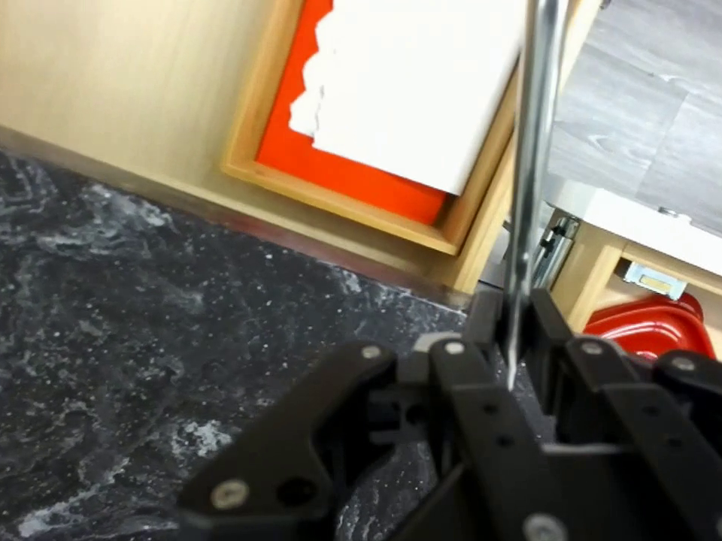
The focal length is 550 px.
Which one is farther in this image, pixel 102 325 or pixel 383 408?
pixel 102 325

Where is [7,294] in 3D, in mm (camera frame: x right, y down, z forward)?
(-151, 10, 252)

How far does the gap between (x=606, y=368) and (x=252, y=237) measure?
168 millimetres

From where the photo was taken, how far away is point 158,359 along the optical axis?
0.856 ft

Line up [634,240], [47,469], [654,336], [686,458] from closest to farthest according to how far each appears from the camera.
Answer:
1. [686,458]
2. [47,469]
3. [634,240]
4. [654,336]

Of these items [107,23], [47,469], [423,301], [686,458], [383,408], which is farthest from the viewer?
[107,23]

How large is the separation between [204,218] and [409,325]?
103mm

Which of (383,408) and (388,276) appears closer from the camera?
(383,408)

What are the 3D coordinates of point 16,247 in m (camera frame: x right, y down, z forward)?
(-0.145, -0.010, 0.247)

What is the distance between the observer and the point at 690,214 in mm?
1129

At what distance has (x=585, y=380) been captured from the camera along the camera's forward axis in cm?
11.5

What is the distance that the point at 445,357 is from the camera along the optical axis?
0.123 meters

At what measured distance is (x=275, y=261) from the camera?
0.249 meters

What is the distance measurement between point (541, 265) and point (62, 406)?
297 millimetres

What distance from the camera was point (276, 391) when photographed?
266mm

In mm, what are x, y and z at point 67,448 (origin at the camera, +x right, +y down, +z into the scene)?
(-138, 84, 273)

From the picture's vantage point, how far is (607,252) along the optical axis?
325mm

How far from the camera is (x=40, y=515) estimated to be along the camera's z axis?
11.15 inches

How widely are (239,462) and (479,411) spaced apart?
0.041 metres

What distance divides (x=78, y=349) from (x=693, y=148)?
1201 mm

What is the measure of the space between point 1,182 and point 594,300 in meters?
0.314

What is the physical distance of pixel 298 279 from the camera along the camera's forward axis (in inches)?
9.88

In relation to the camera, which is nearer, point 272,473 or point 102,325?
point 272,473
